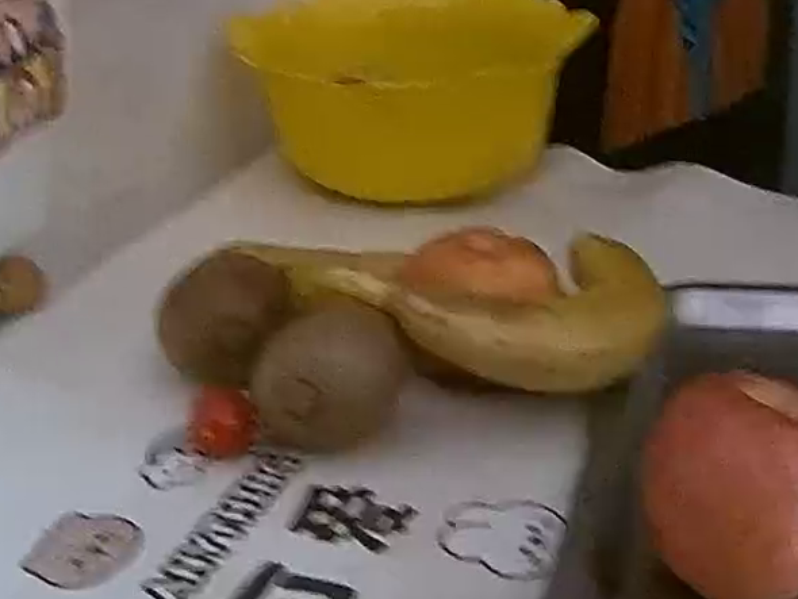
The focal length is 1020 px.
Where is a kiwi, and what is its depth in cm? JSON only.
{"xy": [330, 376], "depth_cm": 33.8}
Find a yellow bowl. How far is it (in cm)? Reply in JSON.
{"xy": [398, 89], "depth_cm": 51.5}
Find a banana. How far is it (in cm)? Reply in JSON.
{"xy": [586, 340], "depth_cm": 34.3}
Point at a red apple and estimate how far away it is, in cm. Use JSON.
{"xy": [759, 480], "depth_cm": 24.3}
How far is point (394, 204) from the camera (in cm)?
59.7
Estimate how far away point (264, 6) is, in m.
0.692
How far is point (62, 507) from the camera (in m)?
0.340
